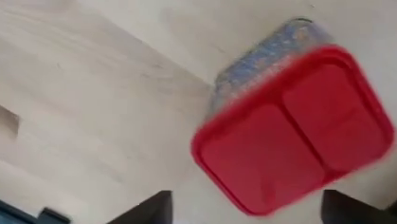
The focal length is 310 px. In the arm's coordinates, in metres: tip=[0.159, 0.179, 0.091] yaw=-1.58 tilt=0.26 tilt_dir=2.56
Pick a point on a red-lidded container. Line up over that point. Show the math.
Red-lidded container: pixel (294, 128)
Where the gripper would land: (256, 95)
Gap right in the picture ≈ 0.015 m
Gap up in the picture ≈ 0.022 m (as if seen from straight overhead; perspective puts the point's pixel below the landing spot)
Picture right, in the arm's axes = (cos(yaw), sin(yaw)) = (cos(-1.58), sin(-1.58)) = (-0.009, -1.000)
Picture up, in the arm's axes = (-sin(yaw), cos(yaw)) = (1.000, -0.009)
Move = gap right × picture right + gap up × picture up = 0.015 × (-0.009, -1.000) + 0.022 × (1.000, -0.009) = (0.022, -0.015) m
Goal = tip + move = (0.159, 0.179) + (0.022, -0.015) = (0.181, 0.164) m
Length of the move = √(0.022² + (-0.015)²) = 0.027 m
Lined up before moving (within 0.02 m)? 0.027 ≥ 0.02, so no
